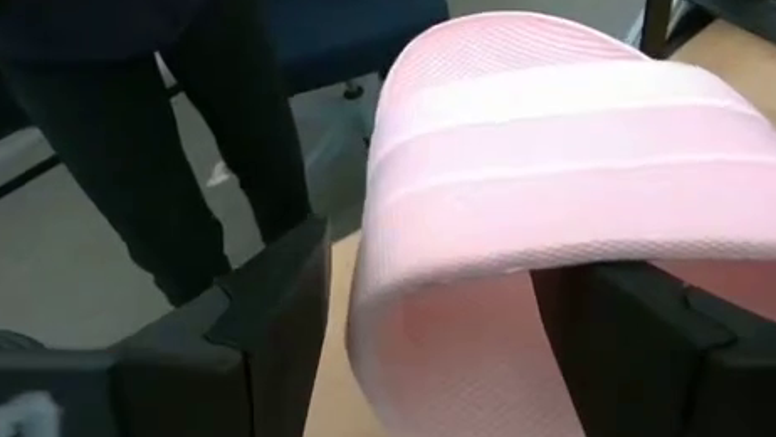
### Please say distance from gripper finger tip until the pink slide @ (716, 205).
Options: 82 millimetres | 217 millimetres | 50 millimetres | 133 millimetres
50 millimetres

